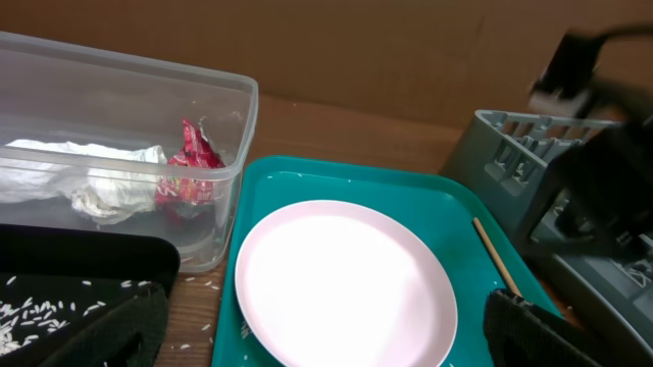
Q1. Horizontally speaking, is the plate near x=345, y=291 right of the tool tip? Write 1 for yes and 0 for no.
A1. 1

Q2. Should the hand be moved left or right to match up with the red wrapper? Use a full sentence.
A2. To bring the tool in line with the red wrapper, nudge it left.

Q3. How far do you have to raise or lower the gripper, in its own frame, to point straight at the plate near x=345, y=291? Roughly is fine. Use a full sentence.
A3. The up/down move of the end effector in its own frame that lines it up with the plate near x=345, y=291 is 13 cm down.

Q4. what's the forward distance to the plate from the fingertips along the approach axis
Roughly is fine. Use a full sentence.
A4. Measured along the approach axis, the fingertips are short of the plate by 14 cm.

